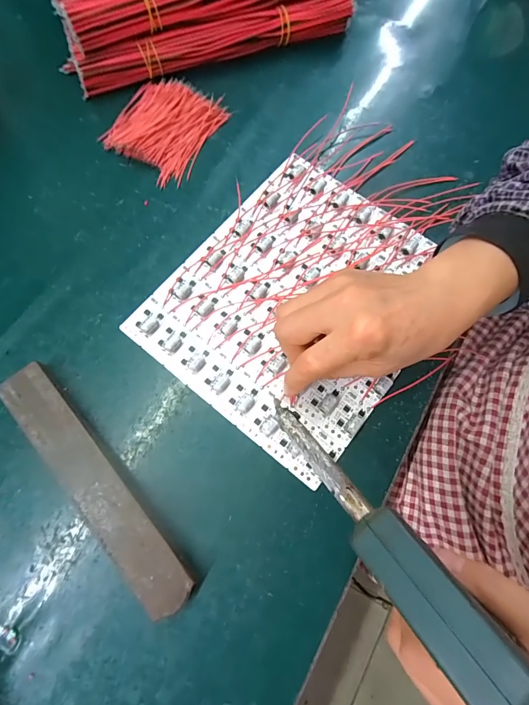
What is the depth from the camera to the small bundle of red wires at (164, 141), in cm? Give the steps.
Edge pixels: (220, 99), (159, 187)
Physical size parallel to the image plane ~ 10.6 cm
Size in pixels = sqrt((220 - 159)**2 + (187 - 99)**2) = 107 px
Focal length ~ 360 px
Distance from the camera = focal length * physical size / size in pixels = 360 * 10.6 / 107 = 35.7 cm
